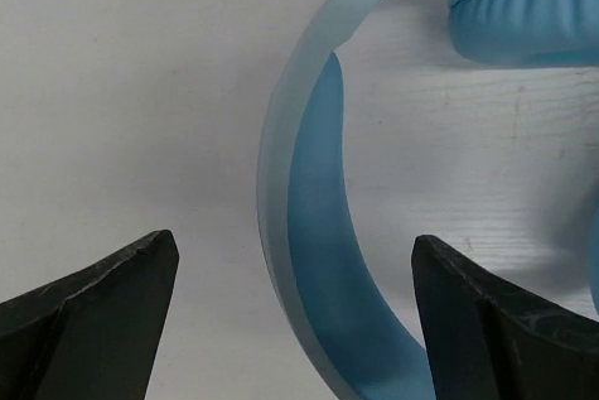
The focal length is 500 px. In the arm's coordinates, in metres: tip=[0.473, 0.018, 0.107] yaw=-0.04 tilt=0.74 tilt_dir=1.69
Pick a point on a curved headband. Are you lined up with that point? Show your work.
Curved headband: at (300, 173)
Going straight down, the gripper lands at: (291, 245)
Gap right in the image ≈ 0.004 m
Gap up in the image ≈ 0.022 m
Image right, in the arm's axes = (cos(yaw), sin(yaw)) = (cos(-0.04), sin(-0.04)) = (0.999, -0.040)
Image up, in the arm's axes = (-sin(yaw), cos(yaw)) = (0.040, 0.999)
Move = gap right × image right + gap up × image up = 0.004 × (0.999, -0.040) + 0.022 × (0.040, 0.999) = (0.005, 0.022) m
Goal = tip + move = (0.473, 0.018) + (0.005, 0.022) = (0.478, 0.040) m
Distance to move = √(0.005² + 0.022²) = 0.023 m
Lined up (within 0.02 m)? 0.023 ≥ 0.02, so no
